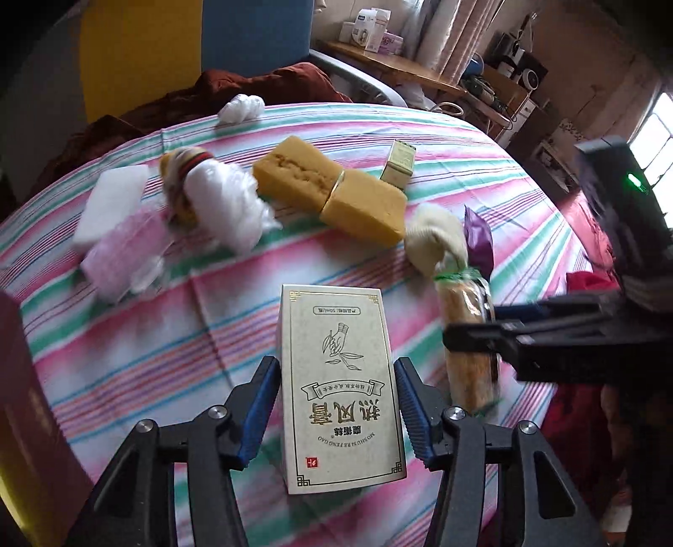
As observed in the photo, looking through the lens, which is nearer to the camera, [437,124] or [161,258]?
[161,258]

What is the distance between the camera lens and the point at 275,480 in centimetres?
11.8

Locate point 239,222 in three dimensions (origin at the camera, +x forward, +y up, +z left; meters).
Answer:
(0.154, 0.046, 0.061)

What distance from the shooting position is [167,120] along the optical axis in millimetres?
407

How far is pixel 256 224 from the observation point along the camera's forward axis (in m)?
0.163

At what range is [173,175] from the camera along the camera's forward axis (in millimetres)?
150

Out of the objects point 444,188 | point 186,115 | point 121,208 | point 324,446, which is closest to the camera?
point 324,446

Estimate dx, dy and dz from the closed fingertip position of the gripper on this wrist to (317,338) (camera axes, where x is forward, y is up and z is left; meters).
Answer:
(-0.021, 0.016, 0.007)

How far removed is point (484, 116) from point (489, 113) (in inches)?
12.57

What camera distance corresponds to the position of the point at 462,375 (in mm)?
149

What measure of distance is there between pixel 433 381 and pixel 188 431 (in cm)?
16.0

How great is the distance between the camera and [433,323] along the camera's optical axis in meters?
0.197

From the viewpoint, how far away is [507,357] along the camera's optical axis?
0.334ft

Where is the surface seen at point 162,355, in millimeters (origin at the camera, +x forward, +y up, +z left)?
(135, -39, 109)

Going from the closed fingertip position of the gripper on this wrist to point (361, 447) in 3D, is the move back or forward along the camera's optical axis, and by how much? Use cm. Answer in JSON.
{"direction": "back", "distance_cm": 4.1}

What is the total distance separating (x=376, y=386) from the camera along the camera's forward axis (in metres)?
0.104

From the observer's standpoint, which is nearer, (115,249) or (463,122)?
(115,249)

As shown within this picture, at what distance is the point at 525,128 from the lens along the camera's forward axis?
4.900 ft

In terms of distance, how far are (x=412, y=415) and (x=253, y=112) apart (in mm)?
358

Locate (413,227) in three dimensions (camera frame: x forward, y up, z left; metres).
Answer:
(0.202, 0.055, -0.065)

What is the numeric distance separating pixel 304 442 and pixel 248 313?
0.329 feet

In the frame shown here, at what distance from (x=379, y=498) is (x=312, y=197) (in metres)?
0.226

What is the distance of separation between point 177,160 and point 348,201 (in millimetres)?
139

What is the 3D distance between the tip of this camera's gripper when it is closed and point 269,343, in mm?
50

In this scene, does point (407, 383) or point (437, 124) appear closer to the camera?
point (407, 383)

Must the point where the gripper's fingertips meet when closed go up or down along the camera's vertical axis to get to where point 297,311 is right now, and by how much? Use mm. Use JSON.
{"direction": "up", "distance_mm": 27}

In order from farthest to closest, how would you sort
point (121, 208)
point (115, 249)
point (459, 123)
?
point (459, 123) → point (121, 208) → point (115, 249)
